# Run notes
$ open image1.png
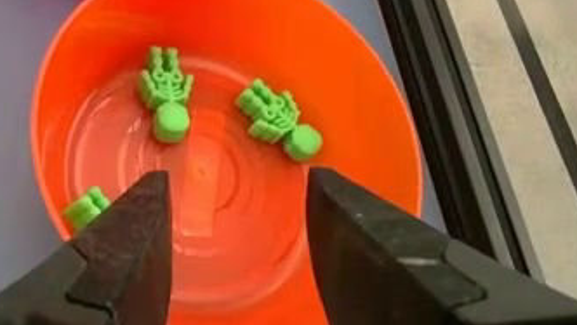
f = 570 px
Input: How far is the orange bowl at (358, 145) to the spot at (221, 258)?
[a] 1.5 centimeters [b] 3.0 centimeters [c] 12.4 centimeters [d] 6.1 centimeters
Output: d
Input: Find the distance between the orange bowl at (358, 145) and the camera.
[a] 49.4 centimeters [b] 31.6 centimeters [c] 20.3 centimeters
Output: c
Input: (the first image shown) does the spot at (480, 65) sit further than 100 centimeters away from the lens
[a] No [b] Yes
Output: b
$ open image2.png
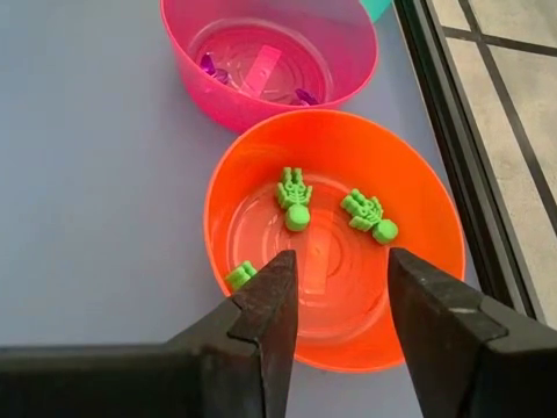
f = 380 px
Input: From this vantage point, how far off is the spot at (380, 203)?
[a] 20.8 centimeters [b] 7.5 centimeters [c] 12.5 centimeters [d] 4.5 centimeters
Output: a
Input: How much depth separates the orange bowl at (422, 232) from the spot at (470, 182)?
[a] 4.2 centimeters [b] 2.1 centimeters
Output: a
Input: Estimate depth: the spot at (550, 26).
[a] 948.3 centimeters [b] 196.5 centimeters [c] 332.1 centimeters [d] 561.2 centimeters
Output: b
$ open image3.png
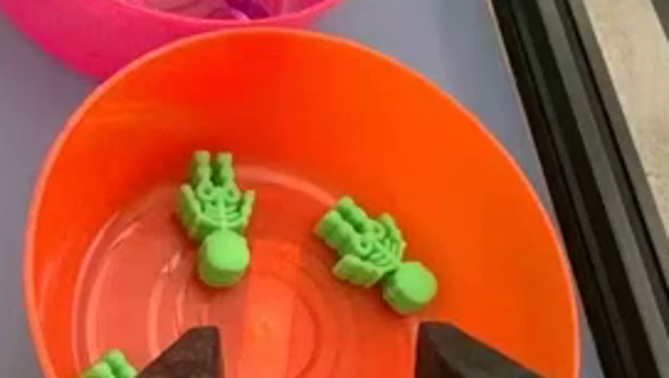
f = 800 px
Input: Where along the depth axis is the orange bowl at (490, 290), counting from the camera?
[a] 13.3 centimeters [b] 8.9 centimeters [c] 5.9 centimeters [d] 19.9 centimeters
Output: d
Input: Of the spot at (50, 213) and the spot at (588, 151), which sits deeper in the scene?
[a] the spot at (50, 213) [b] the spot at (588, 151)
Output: b
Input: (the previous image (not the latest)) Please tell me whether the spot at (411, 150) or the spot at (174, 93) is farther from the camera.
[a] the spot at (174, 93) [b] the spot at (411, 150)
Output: a
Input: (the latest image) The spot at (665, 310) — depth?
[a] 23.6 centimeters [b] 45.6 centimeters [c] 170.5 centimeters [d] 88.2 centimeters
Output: a
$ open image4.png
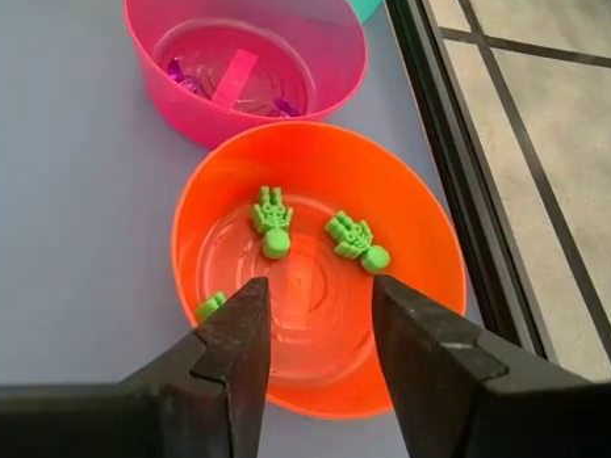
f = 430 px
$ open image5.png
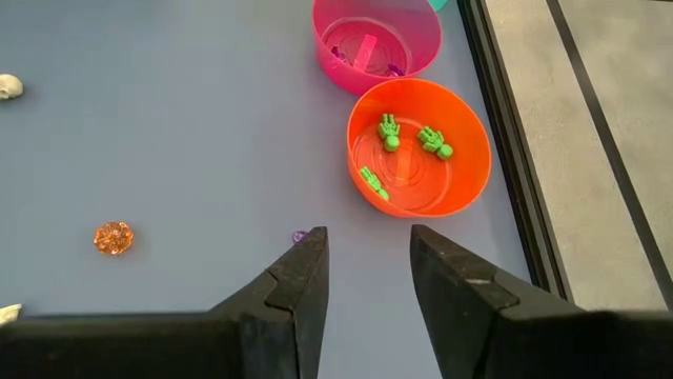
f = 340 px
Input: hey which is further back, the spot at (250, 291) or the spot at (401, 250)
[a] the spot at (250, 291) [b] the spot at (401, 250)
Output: b
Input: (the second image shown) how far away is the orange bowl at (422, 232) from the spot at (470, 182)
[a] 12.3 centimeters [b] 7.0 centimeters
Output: b
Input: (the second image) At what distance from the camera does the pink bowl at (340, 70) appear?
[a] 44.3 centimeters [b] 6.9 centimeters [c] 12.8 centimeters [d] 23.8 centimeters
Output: d
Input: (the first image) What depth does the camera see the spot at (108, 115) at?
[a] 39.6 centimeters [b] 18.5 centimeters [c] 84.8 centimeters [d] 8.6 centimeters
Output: b
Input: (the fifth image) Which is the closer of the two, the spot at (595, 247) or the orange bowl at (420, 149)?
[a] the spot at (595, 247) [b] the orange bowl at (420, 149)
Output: b
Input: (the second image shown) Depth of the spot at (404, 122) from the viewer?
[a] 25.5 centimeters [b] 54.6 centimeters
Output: a
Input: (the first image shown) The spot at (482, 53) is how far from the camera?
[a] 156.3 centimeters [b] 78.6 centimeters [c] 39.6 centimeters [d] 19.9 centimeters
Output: a
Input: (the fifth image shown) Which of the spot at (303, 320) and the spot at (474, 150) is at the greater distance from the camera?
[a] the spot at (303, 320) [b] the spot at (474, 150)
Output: b
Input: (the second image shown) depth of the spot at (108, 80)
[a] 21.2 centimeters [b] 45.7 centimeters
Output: a
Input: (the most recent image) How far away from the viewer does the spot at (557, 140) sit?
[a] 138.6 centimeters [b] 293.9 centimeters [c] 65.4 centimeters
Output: a
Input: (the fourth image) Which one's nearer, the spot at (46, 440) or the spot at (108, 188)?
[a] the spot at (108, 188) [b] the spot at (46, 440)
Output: b
